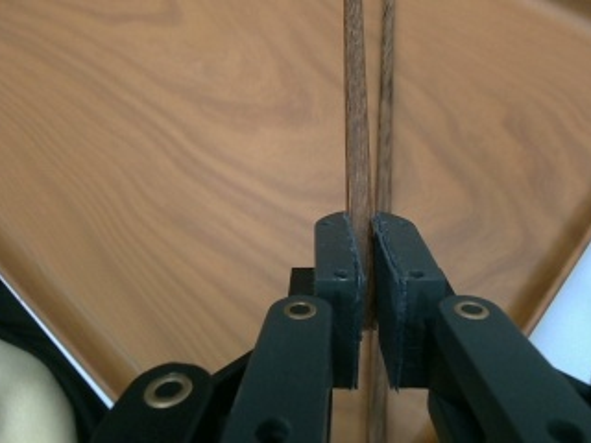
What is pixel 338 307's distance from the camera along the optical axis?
0.08m

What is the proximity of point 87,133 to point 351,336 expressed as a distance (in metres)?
0.18

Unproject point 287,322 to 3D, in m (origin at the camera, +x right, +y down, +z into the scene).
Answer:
(-0.001, 0.017, 0.069)

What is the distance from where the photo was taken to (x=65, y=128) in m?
0.21

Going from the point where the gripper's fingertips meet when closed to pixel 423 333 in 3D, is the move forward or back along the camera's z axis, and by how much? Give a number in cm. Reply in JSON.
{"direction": "back", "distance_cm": 3.4}

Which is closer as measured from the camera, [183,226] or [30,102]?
[183,226]

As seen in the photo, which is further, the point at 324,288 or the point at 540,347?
the point at 540,347

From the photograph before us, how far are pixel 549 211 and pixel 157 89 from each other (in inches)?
7.49

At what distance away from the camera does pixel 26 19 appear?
238 millimetres

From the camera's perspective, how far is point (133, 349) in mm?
164

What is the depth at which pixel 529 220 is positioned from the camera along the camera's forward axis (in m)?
0.16

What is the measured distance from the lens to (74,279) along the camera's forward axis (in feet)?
0.58

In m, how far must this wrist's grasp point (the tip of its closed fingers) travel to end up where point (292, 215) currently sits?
0.07

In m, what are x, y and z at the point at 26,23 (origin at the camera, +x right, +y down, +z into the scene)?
(-0.151, -0.113, 0.237)

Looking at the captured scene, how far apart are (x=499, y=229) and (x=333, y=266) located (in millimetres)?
106

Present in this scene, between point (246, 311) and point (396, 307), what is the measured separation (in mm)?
94

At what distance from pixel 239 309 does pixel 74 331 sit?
67mm

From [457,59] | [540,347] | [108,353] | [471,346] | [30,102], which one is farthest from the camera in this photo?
[30,102]

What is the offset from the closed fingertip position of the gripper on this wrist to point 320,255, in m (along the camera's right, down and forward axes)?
(-0.012, -0.001, -0.025)

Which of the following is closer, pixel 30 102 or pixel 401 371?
pixel 401 371

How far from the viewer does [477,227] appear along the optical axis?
0.518ft

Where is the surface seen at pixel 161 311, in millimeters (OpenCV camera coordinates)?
(-54, 37, 167)

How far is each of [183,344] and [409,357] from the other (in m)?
0.11

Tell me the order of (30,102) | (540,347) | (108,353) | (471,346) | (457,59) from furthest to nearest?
(30,102), (457,59), (108,353), (540,347), (471,346)

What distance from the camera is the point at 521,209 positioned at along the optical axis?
15.8 cm

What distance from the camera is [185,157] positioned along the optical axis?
0.19 m

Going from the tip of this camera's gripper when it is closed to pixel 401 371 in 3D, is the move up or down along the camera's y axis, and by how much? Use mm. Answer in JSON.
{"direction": "down", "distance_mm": 22}
